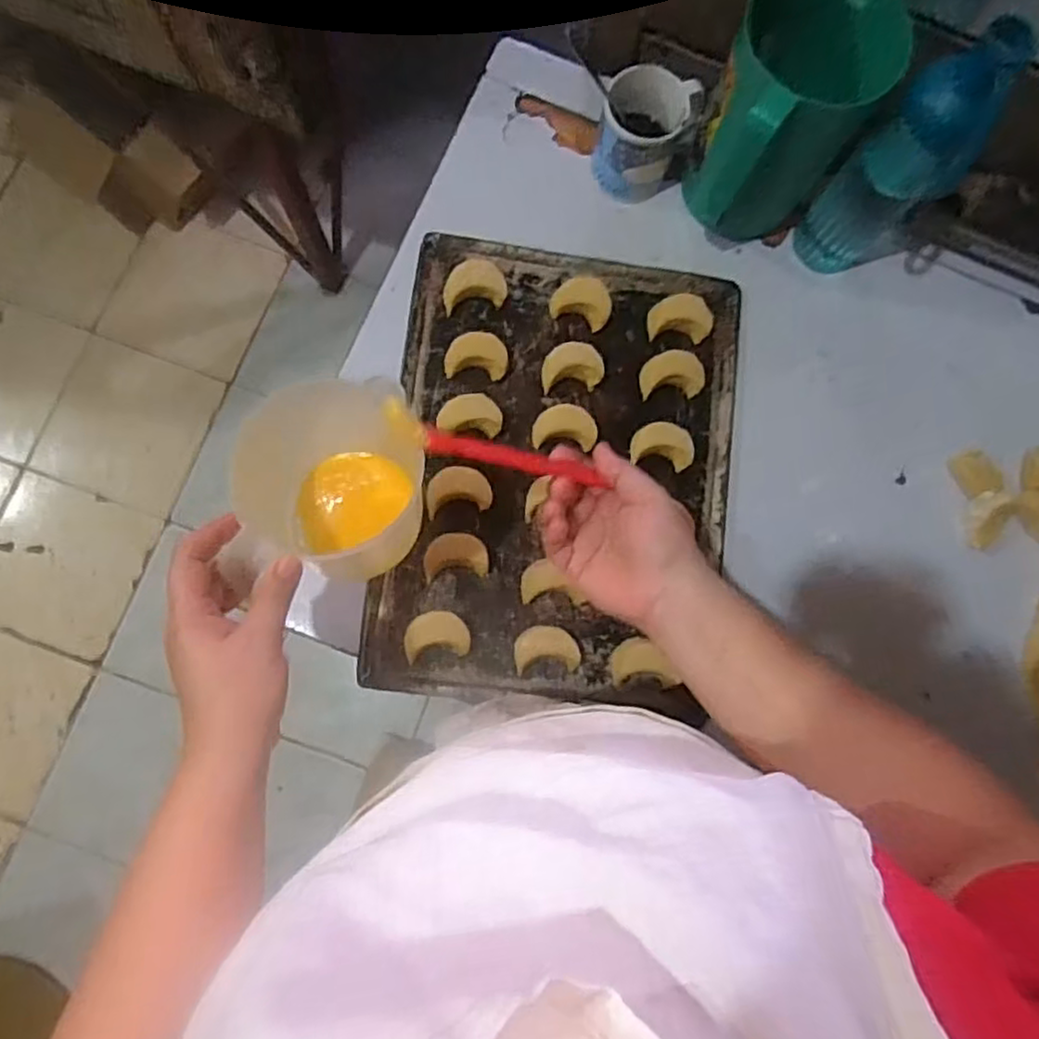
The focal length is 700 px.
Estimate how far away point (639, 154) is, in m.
0.638
